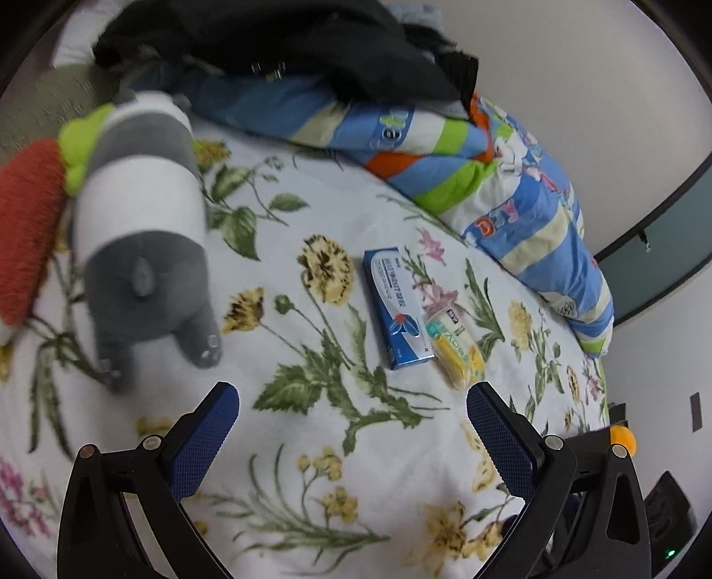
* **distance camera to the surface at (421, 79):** 27 centimetres
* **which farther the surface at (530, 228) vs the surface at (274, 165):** the surface at (530, 228)
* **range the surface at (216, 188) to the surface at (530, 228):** 52 centimetres
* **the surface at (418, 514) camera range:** 21 centimetres
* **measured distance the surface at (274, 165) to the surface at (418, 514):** 47 centimetres
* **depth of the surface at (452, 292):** 38 centimetres
